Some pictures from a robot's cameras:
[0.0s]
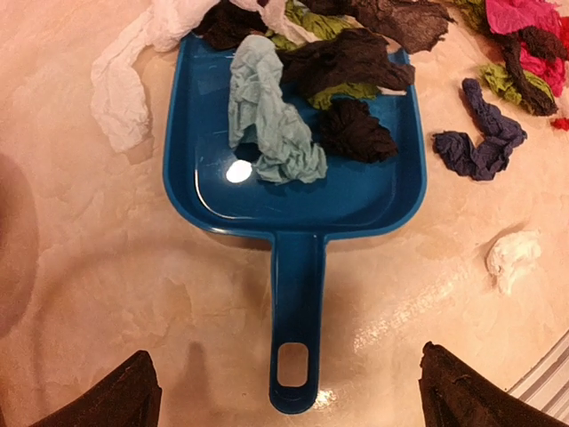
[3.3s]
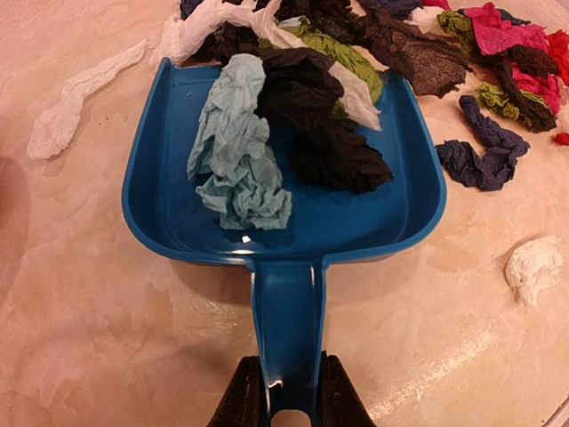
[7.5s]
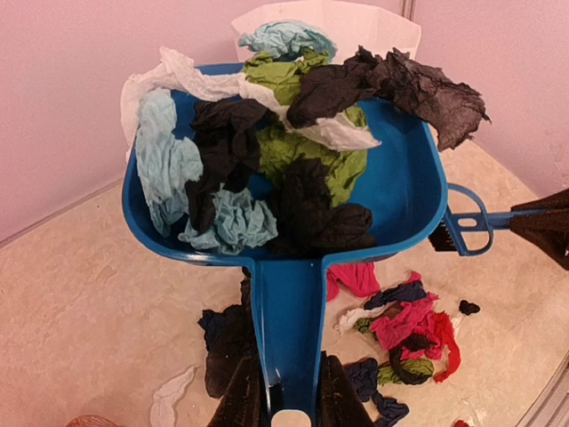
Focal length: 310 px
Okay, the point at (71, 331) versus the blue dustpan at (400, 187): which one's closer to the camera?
The blue dustpan at (400, 187) is the nearer one.
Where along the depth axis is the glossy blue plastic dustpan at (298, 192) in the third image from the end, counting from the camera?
I'd say 15 centimeters.
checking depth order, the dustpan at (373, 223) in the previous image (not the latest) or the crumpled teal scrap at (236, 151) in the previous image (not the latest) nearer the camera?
Pretty sure it's the crumpled teal scrap.
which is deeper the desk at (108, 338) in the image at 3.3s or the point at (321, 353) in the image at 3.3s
That would be the desk at (108, 338) in the image at 3.3s.
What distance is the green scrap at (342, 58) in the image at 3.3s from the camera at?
It's roughly 12 centimeters from the lens.
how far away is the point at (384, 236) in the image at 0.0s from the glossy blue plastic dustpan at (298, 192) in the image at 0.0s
I get 5 centimeters.
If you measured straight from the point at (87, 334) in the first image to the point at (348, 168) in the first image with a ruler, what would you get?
Close to 16 centimeters.
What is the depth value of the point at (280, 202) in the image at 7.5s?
Somewhere near 11 centimeters.
